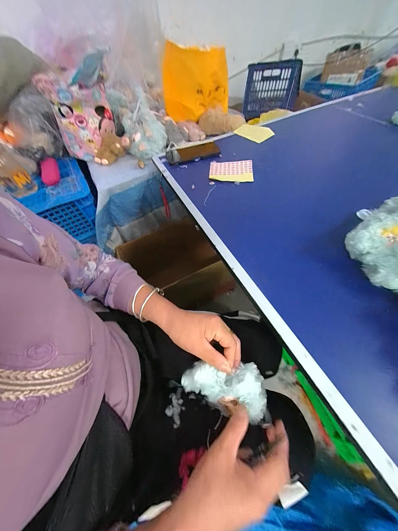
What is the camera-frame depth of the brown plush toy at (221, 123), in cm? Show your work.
Edge pixels: (198, 124), (244, 118)
True size across the view ≈ 17.4 cm
Size in the image = √((244 - 198)² + (124 - 118)²) = 46 px
Focal length ≈ 180 px
Depth = focal length · true size / size in the image = 180 · 17.4 / 46 = 68.1 cm
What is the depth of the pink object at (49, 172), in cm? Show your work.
Edge pixels: (50, 157), (50, 186)
True size across the view ≈ 9.6 cm
Size in the image = 186 - 157 = 29 px
Depth = focal length · true size / size in the image = 180 · 9.6 / 29 = 59.6 cm
